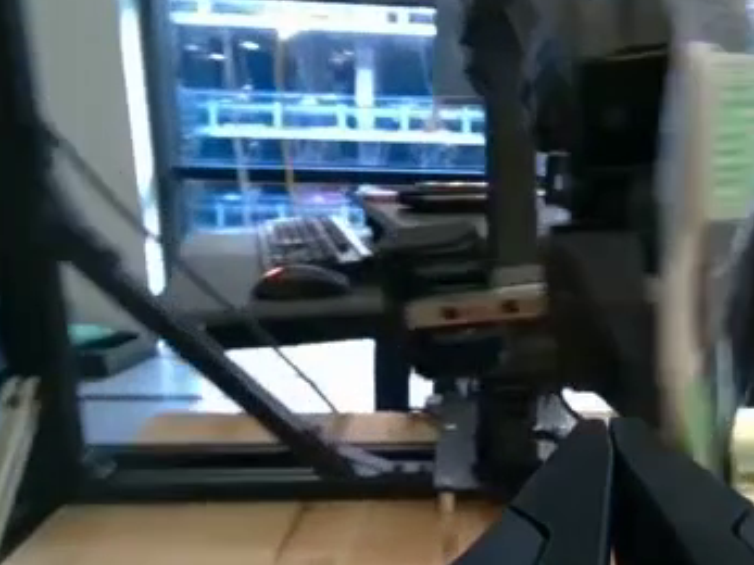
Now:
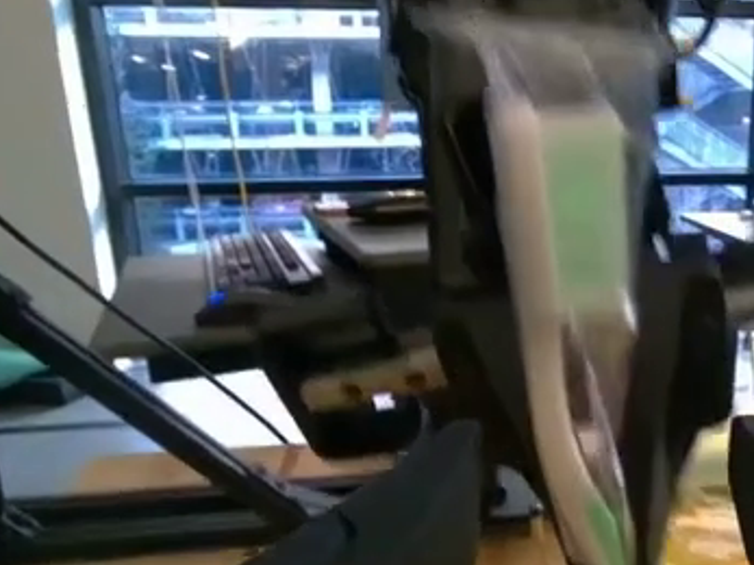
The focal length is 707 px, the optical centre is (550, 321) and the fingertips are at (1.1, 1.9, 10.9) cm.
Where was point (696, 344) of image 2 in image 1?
out of view
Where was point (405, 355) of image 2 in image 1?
[496, 288]
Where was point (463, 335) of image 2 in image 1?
[568, 260]
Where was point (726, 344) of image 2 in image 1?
out of view
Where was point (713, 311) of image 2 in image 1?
out of view
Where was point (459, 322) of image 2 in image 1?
[564, 250]
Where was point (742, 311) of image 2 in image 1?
out of view
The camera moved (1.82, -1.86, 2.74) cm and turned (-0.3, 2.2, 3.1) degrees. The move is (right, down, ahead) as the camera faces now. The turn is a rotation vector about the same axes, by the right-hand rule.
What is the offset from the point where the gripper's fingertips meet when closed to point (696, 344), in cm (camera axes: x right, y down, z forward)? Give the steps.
Same point in image 1: out of view, so can't triangulate
Depth ≈ 17.7 cm
Right of the camera = (x - centre x) * depth / focal length = (696 - 550) * 17.7 / 707 = 3.7 cm
Down from the camera = (y - centre y) * depth / focal length = (344 - 321) * 17.7 / 707 = 0.6 cm
Offset = (right, down, depth) - fingertips = (3.7, 0.6, 17.7) - (1.1, 1.9, 10.9) = (2.6, -1.3, 6.8) cm
Would the fingertips close on that exact spot? no
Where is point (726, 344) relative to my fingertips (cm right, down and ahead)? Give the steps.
Same point in image 1: out of view, so can't triangulate
Depth ≈ 18.3 cm
Right of the camera = (x - centre x) * depth / focal length = (726 - 550) * 18.3 / 707 = 4.6 cm
Down from the camera = (y - centre y) * depth / focal length = (344 - 321) * 18.3 / 707 = 0.6 cm
Offset = (right, down, depth) - fingertips = (4.6, 0.6, 18.3) - (1.1, 1.9, 10.9) = (3.5, -1.3, 7.4) cm
Would the fingertips close on that exact spot? no
